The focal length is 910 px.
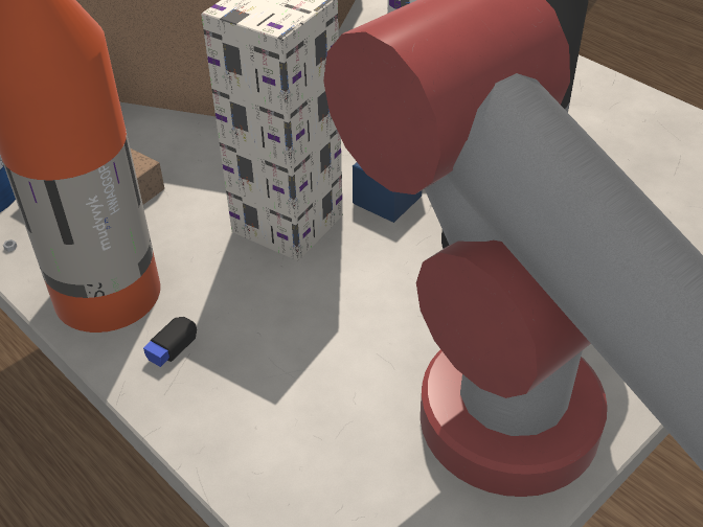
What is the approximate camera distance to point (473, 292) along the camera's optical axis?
1.689ft

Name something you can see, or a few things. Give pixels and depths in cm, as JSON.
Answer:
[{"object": "plug", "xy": [171, 341], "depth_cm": 69.0}, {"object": "box", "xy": [275, 118], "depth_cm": 68.0}]

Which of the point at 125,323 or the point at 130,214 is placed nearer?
the point at 130,214

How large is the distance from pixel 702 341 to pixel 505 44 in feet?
0.610

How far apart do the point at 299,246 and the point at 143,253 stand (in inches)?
5.27

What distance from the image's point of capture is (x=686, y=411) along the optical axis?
449 mm

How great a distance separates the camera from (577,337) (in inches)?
20.38

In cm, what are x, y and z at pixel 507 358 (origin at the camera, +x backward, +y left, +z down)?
(-51.9, -8.9, 5.4)

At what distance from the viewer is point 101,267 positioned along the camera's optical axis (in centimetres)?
67.4

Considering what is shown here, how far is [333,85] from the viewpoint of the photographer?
527mm

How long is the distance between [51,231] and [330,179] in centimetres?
23.6

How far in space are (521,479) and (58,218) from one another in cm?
36.4

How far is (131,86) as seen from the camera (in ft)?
3.069

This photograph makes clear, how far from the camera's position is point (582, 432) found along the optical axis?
604mm

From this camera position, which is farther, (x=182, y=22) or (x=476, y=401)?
(x=182, y=22)

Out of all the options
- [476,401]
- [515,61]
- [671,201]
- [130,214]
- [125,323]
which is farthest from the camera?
[671,201]

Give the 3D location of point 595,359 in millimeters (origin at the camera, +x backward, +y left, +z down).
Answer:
(-695, -187, 73)

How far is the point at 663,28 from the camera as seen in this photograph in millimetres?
2737
